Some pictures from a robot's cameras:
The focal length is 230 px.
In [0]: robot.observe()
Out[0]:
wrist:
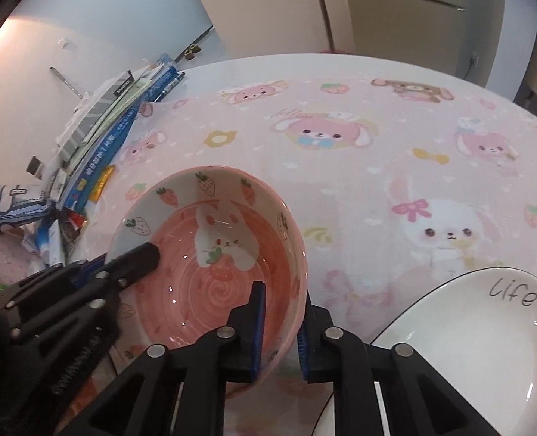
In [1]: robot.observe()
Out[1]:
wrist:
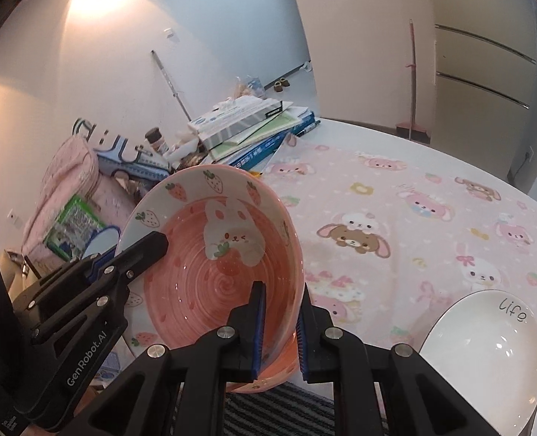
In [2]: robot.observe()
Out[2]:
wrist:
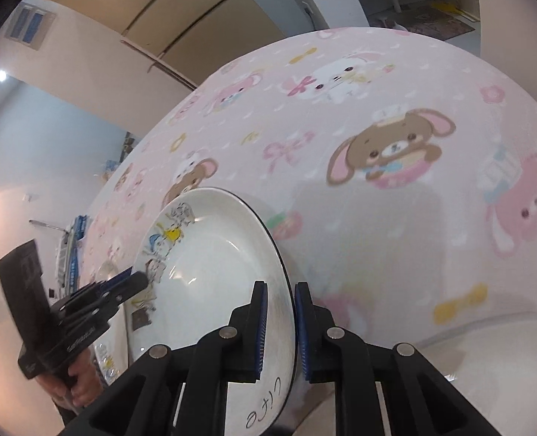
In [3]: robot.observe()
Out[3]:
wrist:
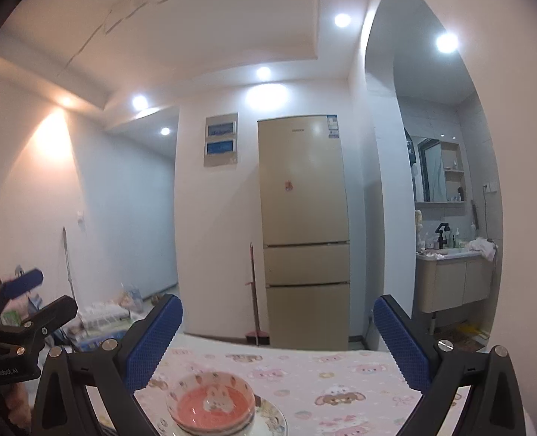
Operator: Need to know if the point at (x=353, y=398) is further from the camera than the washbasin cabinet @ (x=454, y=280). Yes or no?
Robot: No.
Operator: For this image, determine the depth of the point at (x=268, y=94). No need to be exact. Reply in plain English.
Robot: 77 inches from the camera.
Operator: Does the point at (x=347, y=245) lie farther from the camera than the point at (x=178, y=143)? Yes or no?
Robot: No.
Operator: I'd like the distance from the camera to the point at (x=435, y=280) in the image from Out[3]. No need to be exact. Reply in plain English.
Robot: The point at (x=435, y=280) in the image from Out[3] sits about 49 inches away.
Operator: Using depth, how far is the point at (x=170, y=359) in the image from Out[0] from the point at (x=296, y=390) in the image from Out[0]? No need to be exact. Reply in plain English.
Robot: They're about 4 inches apart.
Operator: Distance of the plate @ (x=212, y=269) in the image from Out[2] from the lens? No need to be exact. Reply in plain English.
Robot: Roughly 7 inches.
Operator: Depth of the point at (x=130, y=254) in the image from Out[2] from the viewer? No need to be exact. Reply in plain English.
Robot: 12 inches.
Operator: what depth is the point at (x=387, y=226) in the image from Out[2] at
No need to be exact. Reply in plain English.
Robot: About 5 inches from the camera.
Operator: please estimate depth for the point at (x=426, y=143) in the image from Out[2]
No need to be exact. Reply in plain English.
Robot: About 5 inches from the camera.
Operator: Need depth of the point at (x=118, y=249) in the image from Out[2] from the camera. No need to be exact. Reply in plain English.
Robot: The camera is 13 inches from the point at (x=118, y=249) in the image from Out[2].
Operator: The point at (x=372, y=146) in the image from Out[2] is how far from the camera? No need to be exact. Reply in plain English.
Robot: It's about 5 inches away.
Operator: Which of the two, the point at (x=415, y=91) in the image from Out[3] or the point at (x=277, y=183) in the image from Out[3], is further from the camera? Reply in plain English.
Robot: The point at (x=415, y=91) in the image from Out[3] is more distant.
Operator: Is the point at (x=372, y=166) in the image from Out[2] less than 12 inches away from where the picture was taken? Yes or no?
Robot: Yes.
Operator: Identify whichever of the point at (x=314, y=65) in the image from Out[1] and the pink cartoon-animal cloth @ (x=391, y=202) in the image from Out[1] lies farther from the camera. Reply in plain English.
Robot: I think the point at (x=314, y=65) in the image from Out[1].
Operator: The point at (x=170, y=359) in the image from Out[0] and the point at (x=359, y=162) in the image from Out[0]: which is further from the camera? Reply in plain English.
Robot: The point at (x=359, y=162) in the image from Out[0] is further.
